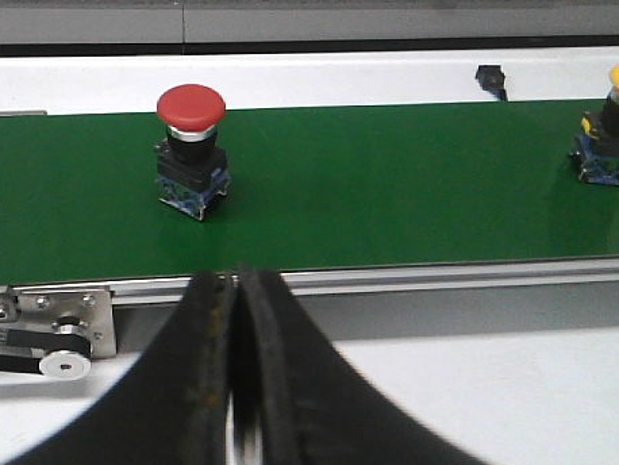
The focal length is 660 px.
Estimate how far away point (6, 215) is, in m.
0.40
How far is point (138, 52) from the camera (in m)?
0.66
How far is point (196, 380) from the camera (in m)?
0.08
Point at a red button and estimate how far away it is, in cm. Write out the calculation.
Pixel: (189, 107)
Edge pixels: (157, 108), (225, 108)
Size in pixels = 225 - 157 = 68 px
Real size ~ 3.7 cm
Depth = focal length * real size / size in pixels = 660 * 3.7 / 68 = 35.9 cm
